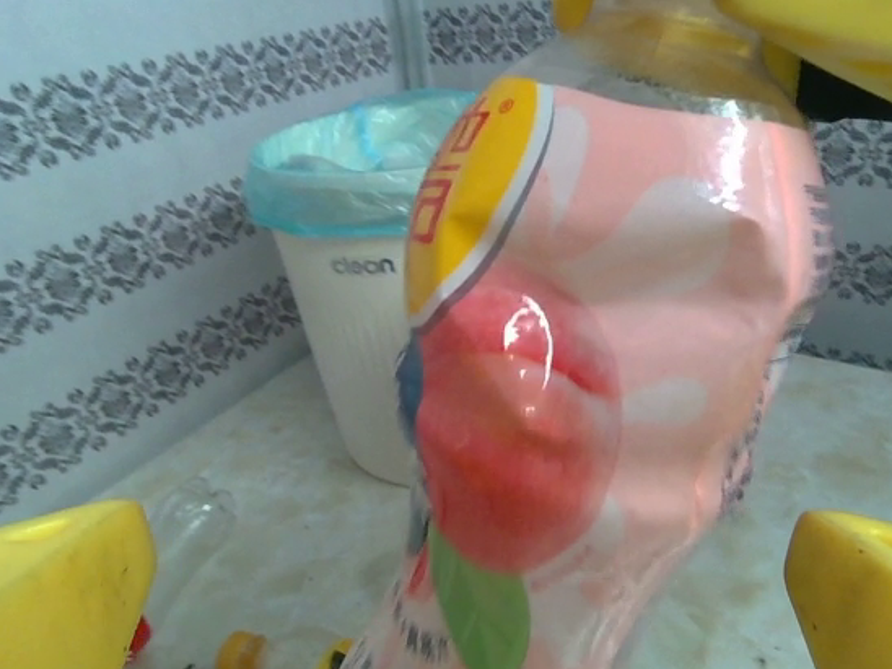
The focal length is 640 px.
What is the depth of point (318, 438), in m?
0.662
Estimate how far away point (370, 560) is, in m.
0.514
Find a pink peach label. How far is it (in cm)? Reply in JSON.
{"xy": [606, 367], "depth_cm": 8.4}
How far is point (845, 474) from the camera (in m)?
0.537
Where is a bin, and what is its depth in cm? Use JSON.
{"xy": [347, 318], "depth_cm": 49.5}
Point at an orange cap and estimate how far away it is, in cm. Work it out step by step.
Position in the image: (240, 656)
Opposite edges: (219, 653), (261, 664)
Apparent size = sqrt((261 - 219)^2 + (664 - 653)^2) = 43 px
Actual size: about 2.9 cm
Distance from the camera = focal length * actual size / apparent size = 640 * 2.9 / 43 = 43.2 cm
